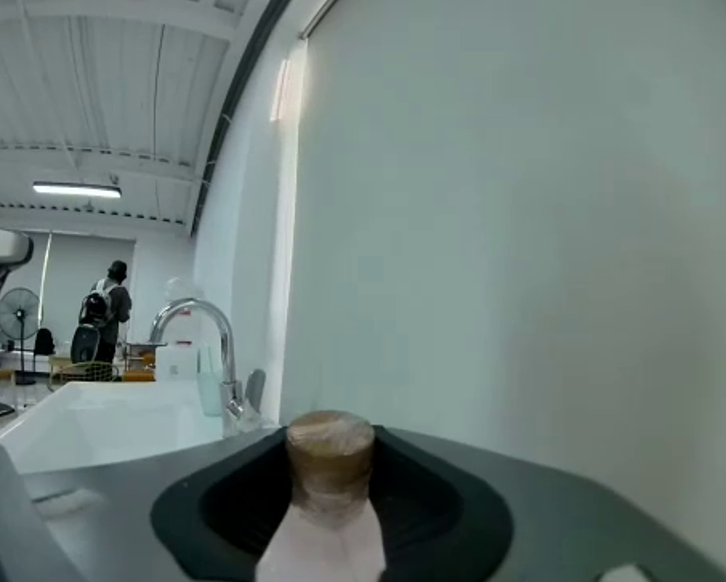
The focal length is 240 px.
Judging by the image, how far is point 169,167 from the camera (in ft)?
7.025

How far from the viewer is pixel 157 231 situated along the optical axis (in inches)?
135.52

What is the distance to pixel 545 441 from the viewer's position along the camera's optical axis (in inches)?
8.84

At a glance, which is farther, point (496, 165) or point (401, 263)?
point (401, 263)

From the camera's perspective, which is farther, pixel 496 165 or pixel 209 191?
pixel 209 191

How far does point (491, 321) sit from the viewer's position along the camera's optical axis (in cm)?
30.0

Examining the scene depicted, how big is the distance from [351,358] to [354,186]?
388mm

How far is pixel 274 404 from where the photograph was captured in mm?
732

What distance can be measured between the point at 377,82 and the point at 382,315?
0.570m

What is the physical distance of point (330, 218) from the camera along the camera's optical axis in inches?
23.93

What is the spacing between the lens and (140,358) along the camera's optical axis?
2.894 meters

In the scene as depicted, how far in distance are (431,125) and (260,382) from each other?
53.7cm

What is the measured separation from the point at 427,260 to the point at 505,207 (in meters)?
0.139

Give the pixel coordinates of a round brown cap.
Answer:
(332, 451)

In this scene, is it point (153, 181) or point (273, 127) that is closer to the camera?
point (273, 127)

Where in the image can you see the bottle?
(324, 579)

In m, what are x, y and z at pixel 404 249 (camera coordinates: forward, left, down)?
(0.422, -0.073, -0.073)

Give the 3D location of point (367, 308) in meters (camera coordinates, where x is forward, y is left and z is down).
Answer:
(0.478, -0.010, 0.035)

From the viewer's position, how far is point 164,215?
3312mm
